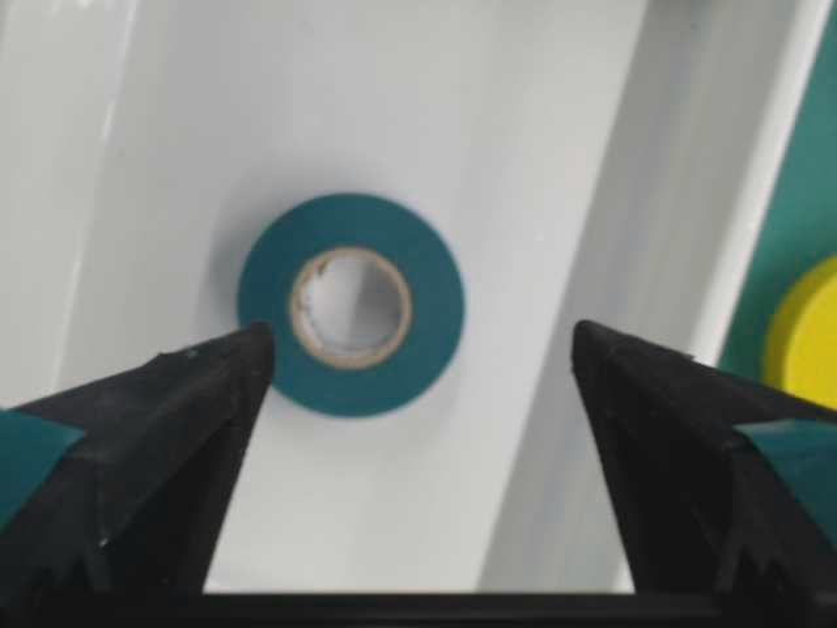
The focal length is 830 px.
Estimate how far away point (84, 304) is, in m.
0.270
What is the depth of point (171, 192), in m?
0.265
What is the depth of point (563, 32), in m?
0.258
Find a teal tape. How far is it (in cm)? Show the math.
Location: (327, 223)
Opposite edges: (302, 204), (405, 402)
Apparent size = √((405 - 302)² + (402 - 204)²) = 223 px
Actual size ≈ 6.6 cm
Distance from the camera = focal length · actual size / apparent size = 830 · 6.6 / 223 = 24.6 cm
